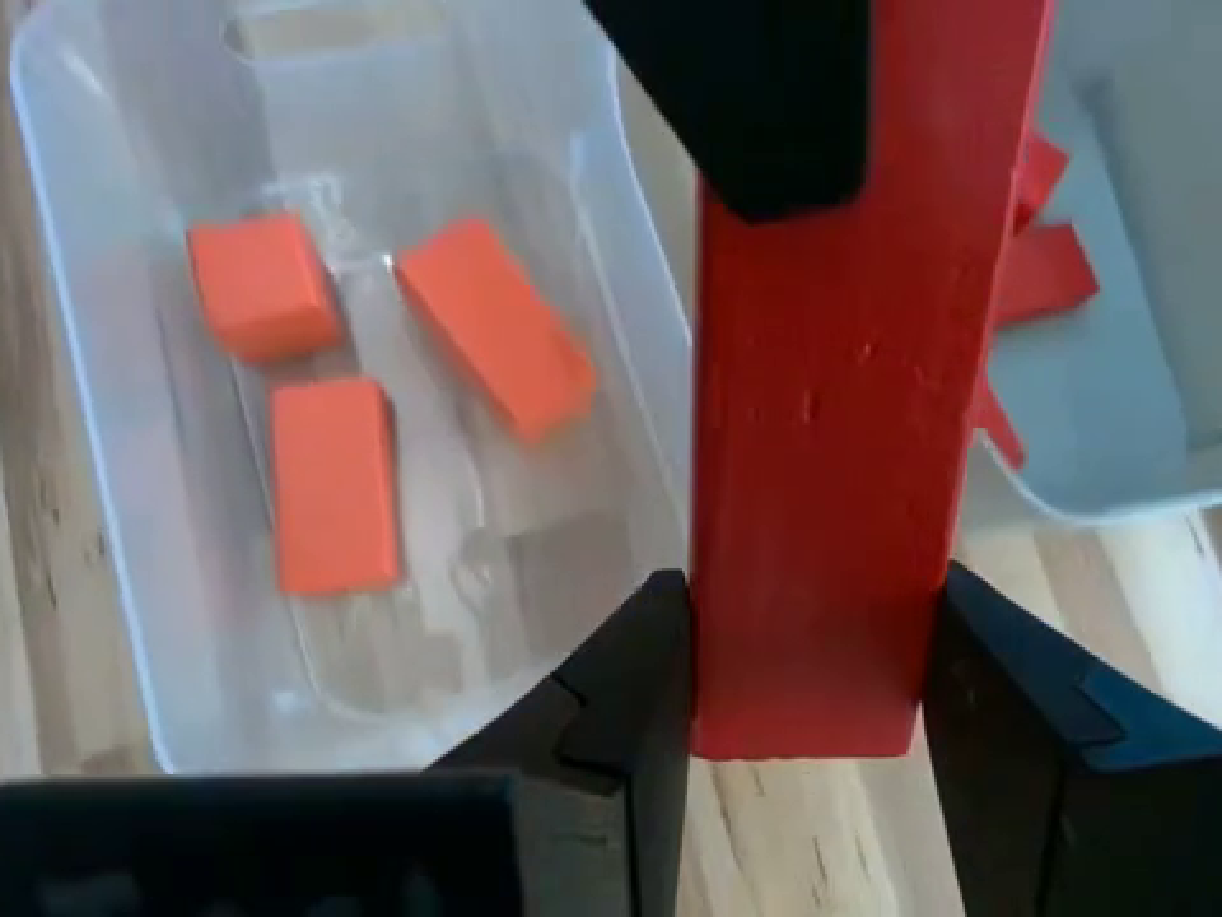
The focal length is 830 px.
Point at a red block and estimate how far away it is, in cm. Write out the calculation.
Pixel: (836, 434)
Edges: (698, 349), (970, 395)
Span in the image = sqrt((970 - 698)**2 + (395 - 349)**2) = 276 px
Real span ~ 2.7 cm
Distance from the camera = focal length * real span / span in the image = 830 * 2.7 / 276 = 8.1 cm
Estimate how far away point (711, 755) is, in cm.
10.1
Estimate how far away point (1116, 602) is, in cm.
30.5
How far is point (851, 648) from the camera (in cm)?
9.5
